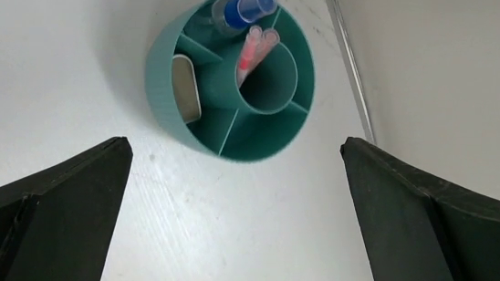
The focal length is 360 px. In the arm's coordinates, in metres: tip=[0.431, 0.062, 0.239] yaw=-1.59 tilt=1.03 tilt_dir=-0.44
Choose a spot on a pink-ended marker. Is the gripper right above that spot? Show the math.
Pink-ended marker: at (253, 40)
Going straight down, the gripper lands at: (110, 124)
Offset right in the image: about 0.058 m
Offset up in the image: about 0.060 m
Image right, in the arm's axes = (cos(yaw), sin(yaw)) = (cos(-1.59), sin(-1.59)) = (-0.019, -1.000)
Image up, in the arm's axes = (-sin(yaw), cos(yaw)) = (1.000, -0.019)
Move = offset right * image right + offset up * image up = 0.058 * (-0.019, -1.000) + 0.060 * (1.000, -0.019) = (0.059, -0.059) m
New position = tip + move = (0.431, 0.062) + (0.059, -0.059) = (0.490, 0.003) m
Length of the move = sqrt(0.059^2 + (-0.059)^2) = 0.083 m
Lined up (within 0.02 m)? 0.083 >= 0.02, so no
